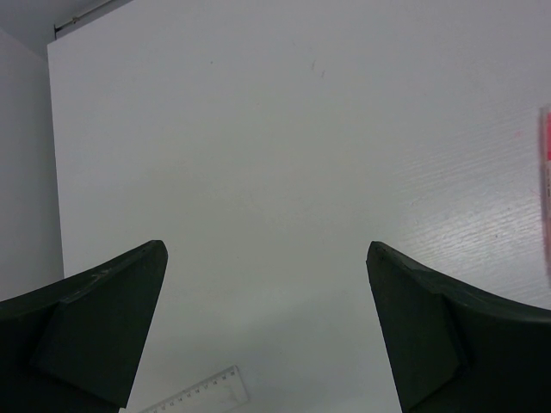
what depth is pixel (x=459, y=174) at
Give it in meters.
About 0.297 m.
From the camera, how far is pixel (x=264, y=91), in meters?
About 0.372 m.
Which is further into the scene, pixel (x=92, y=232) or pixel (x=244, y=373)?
Pixel (x=92, y=232).
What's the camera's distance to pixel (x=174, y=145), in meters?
About 0.389 m.
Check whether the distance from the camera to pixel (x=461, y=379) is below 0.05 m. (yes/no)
No.
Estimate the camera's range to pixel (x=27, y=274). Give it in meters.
About 0.452 m.
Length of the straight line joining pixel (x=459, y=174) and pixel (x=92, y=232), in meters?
About 0.396 m.
